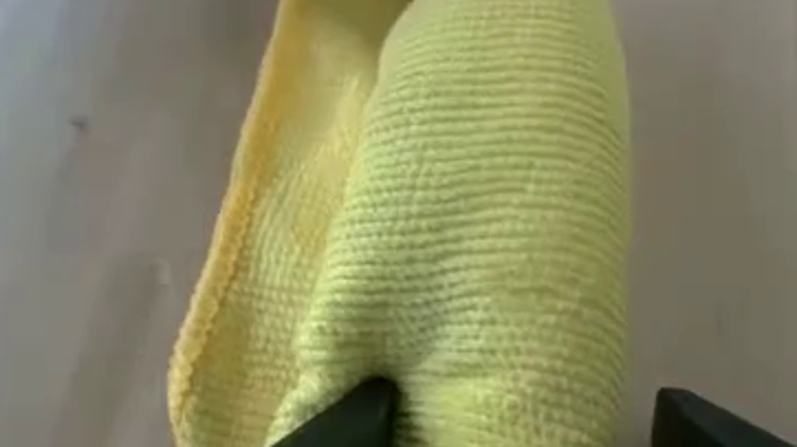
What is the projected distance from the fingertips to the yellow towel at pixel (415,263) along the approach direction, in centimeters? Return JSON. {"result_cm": 0.6}
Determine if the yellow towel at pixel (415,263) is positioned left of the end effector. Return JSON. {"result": true}
